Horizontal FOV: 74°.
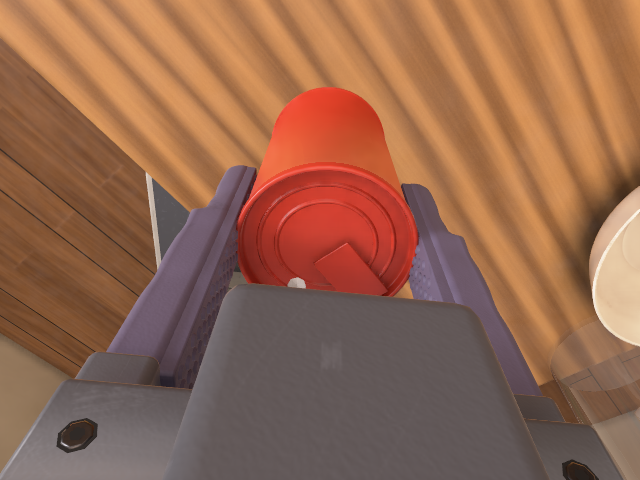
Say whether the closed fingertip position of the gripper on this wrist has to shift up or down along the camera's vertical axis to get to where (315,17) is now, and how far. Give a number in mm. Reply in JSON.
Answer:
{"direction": "up", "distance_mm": 194}

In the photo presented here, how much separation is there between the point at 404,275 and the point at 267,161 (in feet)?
0.199

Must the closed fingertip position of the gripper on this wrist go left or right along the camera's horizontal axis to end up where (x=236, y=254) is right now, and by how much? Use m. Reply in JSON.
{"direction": "left", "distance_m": 0.029}

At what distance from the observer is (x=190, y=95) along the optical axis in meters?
0.444

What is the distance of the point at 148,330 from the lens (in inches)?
3.33

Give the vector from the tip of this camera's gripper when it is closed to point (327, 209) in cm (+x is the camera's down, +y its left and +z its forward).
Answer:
(0.9, 0.1, -3.9)

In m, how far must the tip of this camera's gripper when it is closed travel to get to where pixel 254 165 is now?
0.332

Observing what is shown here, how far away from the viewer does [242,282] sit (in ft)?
3.985

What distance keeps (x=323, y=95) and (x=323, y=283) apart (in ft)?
0.304

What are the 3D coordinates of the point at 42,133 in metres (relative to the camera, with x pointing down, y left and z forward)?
(-0.322, 0.839, 1.277)

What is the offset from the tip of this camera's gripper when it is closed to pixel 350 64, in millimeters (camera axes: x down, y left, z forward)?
(-158, -28, 256)

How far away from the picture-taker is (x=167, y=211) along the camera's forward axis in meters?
1.156

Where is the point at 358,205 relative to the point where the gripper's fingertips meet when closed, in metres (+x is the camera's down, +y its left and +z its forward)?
(0.008, -0.009, -0.040)

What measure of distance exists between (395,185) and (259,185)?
4.2cm

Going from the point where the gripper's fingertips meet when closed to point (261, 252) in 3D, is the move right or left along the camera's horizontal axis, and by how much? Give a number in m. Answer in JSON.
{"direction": "left", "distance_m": 0.022}

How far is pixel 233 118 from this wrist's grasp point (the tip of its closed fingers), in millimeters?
324

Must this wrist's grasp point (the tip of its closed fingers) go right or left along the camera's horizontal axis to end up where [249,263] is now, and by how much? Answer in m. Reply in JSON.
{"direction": "left", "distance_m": 0.026}

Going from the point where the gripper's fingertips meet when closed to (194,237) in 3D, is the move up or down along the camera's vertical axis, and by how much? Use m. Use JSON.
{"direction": "down", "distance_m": 0.017}

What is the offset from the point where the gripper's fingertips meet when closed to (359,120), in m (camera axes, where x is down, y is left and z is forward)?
(-0.029, -0.013, -0.001)

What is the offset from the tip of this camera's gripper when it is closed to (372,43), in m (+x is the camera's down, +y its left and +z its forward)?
(-0.174, -0.048, 0.246)
